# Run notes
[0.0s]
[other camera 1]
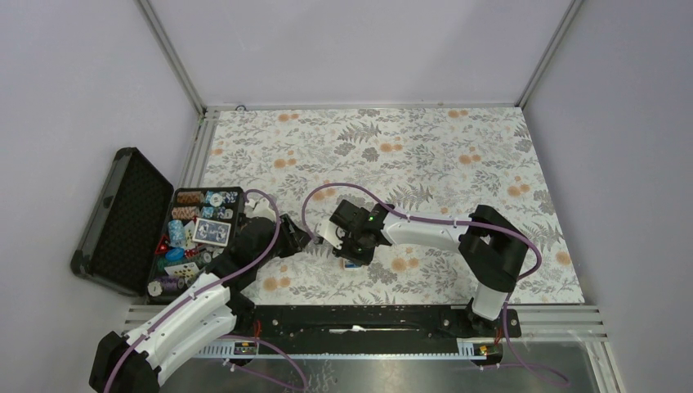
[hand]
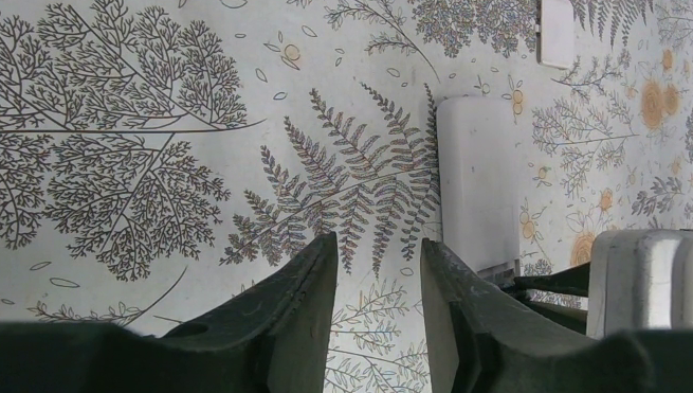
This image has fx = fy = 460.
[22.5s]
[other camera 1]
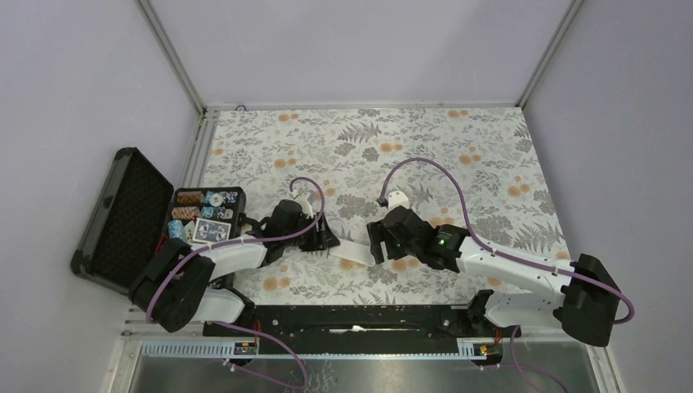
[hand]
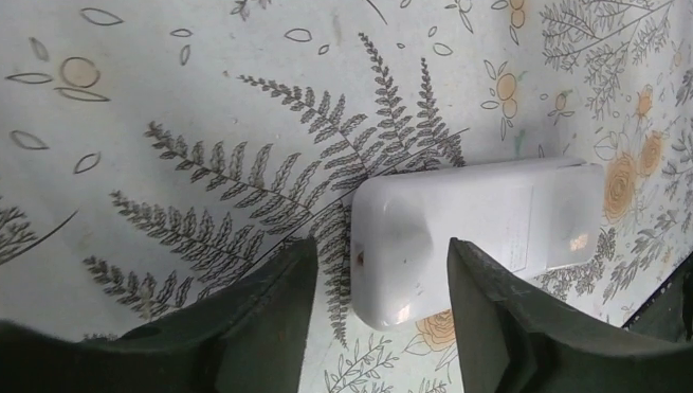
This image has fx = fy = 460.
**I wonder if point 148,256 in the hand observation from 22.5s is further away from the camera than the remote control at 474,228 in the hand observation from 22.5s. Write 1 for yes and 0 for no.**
0

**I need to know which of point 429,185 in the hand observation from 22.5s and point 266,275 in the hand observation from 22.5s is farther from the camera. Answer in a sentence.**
That would be point 429,185 in the hand observation from 22.5s.

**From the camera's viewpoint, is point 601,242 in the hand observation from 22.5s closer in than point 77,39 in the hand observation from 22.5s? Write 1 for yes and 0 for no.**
0

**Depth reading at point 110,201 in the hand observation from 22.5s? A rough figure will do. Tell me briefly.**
Around 0.12 m.

